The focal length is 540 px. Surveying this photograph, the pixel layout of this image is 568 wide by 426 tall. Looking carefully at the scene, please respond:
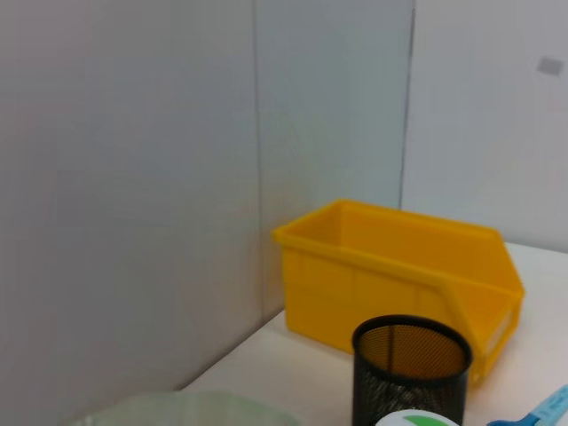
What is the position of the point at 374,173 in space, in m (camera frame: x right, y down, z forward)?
(0.145, -0.063, 0.814)

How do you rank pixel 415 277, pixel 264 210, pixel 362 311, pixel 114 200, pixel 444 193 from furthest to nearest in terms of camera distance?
pixel 444 193 > pixel 264 210 > pixel 362 311 > pixel 415 277 > pixel 114 200

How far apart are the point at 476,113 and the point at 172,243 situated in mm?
559

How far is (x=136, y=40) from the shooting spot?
0.40m

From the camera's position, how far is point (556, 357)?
1.817ft

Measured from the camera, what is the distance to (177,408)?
0.40 meters

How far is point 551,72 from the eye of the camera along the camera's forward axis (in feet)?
2.50

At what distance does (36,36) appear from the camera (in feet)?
1.11

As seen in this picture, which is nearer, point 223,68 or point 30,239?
point 30,239

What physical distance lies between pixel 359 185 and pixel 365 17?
22.7 centimetres

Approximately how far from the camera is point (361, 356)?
37.4 centimetres

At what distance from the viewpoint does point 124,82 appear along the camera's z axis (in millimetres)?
399

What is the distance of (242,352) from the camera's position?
562 millimetres

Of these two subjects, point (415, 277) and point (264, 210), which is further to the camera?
point (264, 210)

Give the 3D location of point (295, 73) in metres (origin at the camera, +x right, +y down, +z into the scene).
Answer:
(0.020, -0.155, 0.588)

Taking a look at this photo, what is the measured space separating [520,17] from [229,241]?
21.21 inches

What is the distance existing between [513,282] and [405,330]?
7.51 inches

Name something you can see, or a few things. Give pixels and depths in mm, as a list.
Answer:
- bin (399,274): 477 mm
